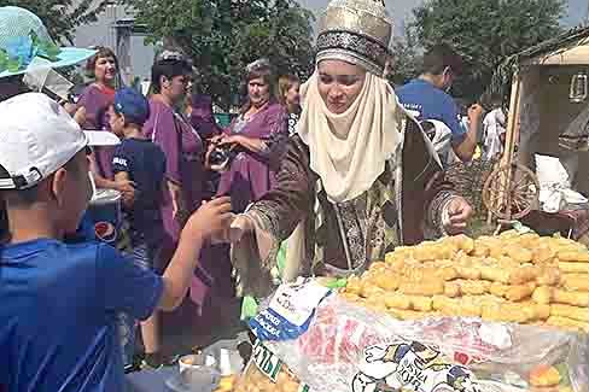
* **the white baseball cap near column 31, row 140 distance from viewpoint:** 6.5 feet
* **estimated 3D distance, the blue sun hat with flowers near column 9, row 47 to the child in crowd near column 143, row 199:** 5.5 feet
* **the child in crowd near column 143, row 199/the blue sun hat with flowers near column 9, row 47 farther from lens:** the child in crowd
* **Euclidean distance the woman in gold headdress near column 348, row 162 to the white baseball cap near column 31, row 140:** 3.2 feet
